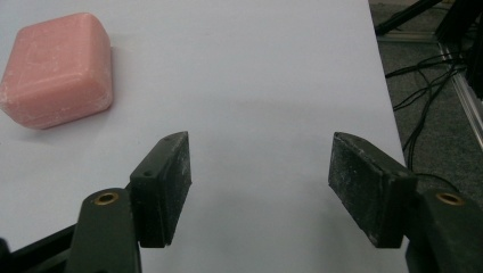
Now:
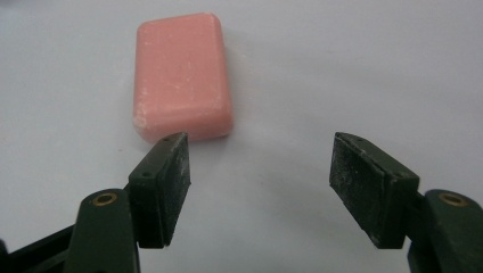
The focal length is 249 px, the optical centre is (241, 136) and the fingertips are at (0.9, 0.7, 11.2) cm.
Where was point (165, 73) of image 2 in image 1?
[34, 56]
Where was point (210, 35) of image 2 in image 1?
[82, 25]
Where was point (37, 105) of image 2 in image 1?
out of view
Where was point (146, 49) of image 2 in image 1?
[20, 43]
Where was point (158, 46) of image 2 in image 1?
[32, 39]
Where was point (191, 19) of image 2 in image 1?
[68, 18]
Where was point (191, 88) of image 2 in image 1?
[56, 63]
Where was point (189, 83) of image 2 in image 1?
[55, 60]
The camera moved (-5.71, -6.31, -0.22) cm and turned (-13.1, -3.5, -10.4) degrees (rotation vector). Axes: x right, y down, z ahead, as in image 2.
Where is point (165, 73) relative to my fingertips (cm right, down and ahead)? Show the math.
Match in image 1: (34, 56)
Lens distortion: small
Without the rotation = (34, 56) rotated by (13.1, 3.5, 10.4) degrees = (59, -46)
Shift in y = -46 - 73 = -119 px
Pixels from centre = -46 - 136 = -182 px
Depth = (focal length * move down - pixels from centre * move ahead) / shift = (249 * (-6.31) - (-182) * (-0.22)) / (-119) = (-1571.19 - 40.04) / (-119) = -1611.23 / (-119) = 13.5 cm
Right of the camera = (x - centre x) * depth / focal length = (165 - 241) * 13.5 / 249 = -4.1 cm
Down from the camera = (y - centre y) * depth / focal length = (73 - 136) * 13.5 / 249 = -3.4 cm
From the fingertips = (right, down, depth) - fingertips = (-4.1, -3.4, 13.5) - (0.9, 0.7, 11.2) = (-5.0, -4.1, 2.3) cm
Between the fingers? no
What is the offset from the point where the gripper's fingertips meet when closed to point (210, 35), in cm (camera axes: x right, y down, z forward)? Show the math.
Match in image 1: (82, 25)
Lens distortion: small
Without the rotation = (82, 25) rotated by (13.1, 3.5, 10.4) degrees = (110, -77)
Shift in y = -77 - 35 = -112 px
Pixels from centre = -77 - 136 = -213 px
Depth = (focal length * move down - pixels from centre * move ahead) / shift = (249 * (-6.31) - (-213) * (-0.22)) / (-112) = (-1571.19 - 46.86) / (-112) = -1618.05 / (-112) = 14.4 cm
Right of the camera = (x - centre x) * depth / focal length = (210 - 241) * 14.4 / 249 = -1.8 cm
Down from the camera = (y - centre y) * depth / focal length = (35 - 136) * 14.4 / 249 = -5.8 cm
From the fingertips = (right, down, depth) - fingertips = (-1.8, -5.8, 14.4) - (0.9, 0.7, 11.2) = (-2.7, -6.5, 3.2) cm
Between the fingers? no
